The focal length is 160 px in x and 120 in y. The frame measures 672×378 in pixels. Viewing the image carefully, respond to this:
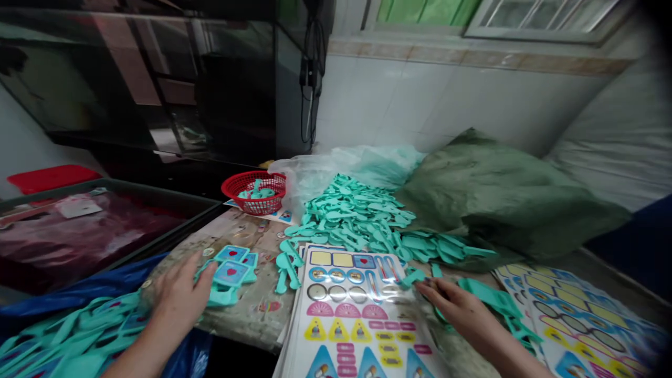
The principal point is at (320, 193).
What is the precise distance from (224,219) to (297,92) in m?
0.762

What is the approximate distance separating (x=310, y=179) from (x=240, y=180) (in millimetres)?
226

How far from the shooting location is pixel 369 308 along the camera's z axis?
0.951ft

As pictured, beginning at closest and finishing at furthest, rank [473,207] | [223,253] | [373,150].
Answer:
1. [223,253]
2. [473,207]
3. [373,150]

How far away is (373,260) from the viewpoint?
386mm

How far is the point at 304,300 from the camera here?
289 millimetres

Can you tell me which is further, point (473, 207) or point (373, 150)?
point (373, 150)

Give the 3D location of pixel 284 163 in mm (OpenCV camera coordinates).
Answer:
(-104, -115, 477)

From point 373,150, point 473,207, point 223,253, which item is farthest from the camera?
point 373,150

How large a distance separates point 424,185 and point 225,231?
2.084ft

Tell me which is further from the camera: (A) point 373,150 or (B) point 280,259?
(A) point 373,150

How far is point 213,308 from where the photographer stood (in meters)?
0.279

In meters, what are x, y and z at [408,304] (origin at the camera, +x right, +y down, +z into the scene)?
(0.163, 0.274, 0.305)

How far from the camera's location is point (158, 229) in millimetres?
707

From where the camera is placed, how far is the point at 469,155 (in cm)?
71.7

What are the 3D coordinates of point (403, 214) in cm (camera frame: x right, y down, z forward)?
(26.6, 8.9, 52.7)

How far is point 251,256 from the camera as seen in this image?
0.368 meters

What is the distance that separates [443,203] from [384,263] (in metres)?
0.271

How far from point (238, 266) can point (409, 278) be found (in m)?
0.356

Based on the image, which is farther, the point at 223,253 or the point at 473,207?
the point at 473,207

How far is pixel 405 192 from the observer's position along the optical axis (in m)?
0.617

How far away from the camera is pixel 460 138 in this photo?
871mm

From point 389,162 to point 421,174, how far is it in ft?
0.487
